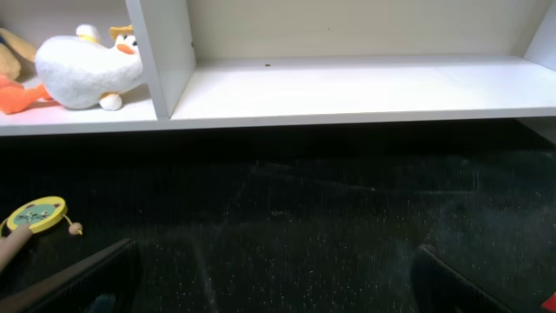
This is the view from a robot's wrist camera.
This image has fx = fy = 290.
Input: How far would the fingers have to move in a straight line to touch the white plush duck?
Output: 291 mm
